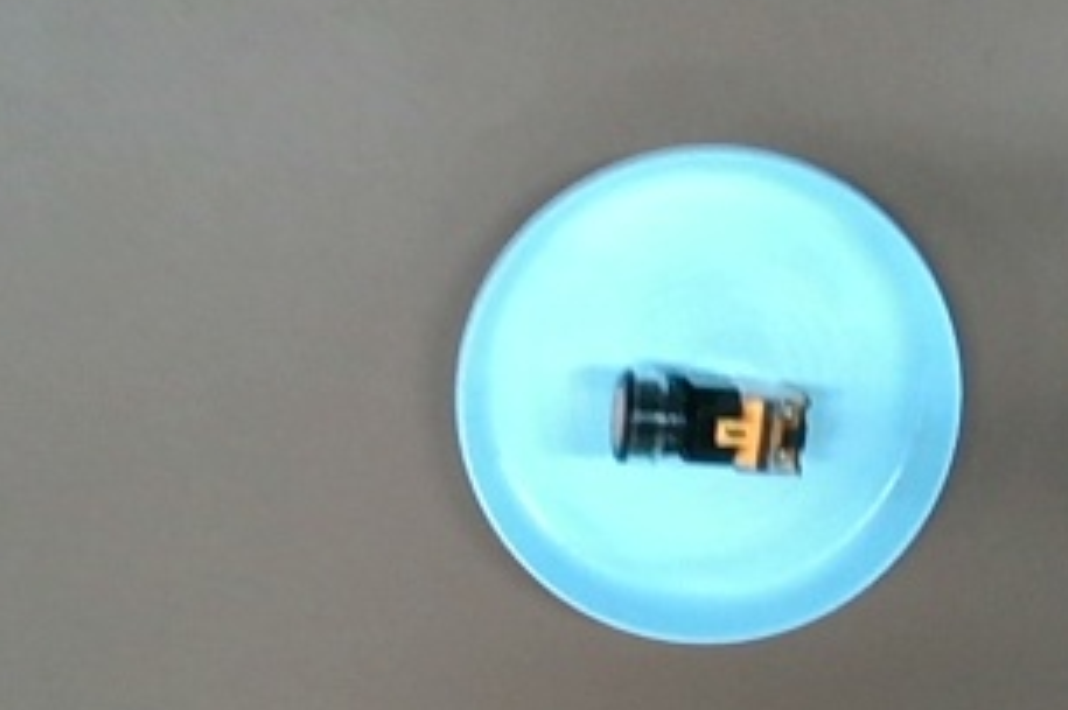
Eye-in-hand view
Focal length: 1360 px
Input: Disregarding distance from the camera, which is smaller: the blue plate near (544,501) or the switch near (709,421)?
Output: the switch
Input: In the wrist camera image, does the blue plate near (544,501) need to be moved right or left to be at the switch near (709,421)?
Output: right
